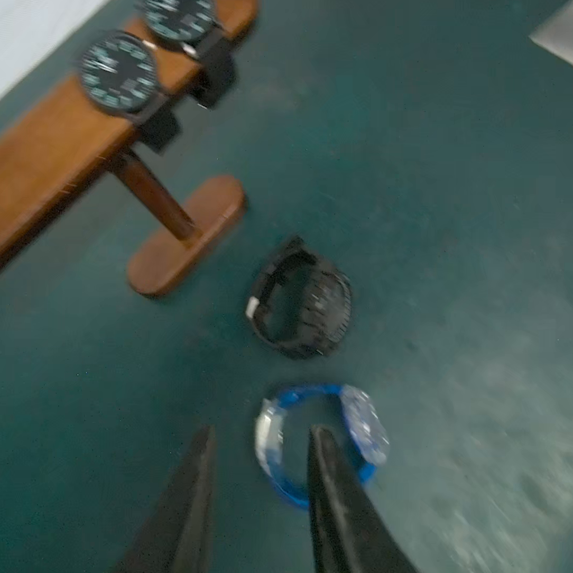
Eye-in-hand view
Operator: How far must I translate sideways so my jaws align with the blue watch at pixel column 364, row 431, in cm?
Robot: 6.3 right
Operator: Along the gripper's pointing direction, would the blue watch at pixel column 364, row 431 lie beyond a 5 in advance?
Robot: No.
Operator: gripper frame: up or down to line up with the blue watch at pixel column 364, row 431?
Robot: down
